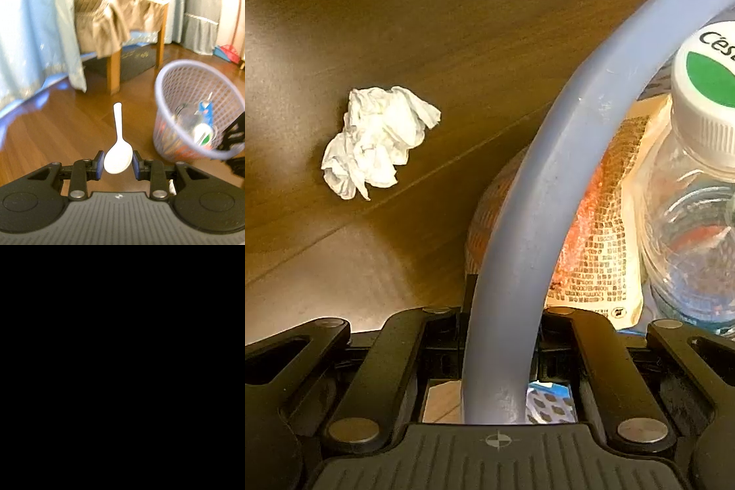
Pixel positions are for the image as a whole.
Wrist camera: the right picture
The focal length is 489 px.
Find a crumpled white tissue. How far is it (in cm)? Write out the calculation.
Pixel: (377, 140)
Edges: (334, 191), (407, 89)
Apparent size = sqrt((407 - 334)^2 + (191 - 89)^2) = 125 px
Actual size ≈ 6.4 cm
Distance = focal length * actual size / apparent size = 489 * 6.4 / 125 = 25.0 cm
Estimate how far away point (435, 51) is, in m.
0.269
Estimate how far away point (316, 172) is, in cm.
23.7
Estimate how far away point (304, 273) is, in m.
0.235
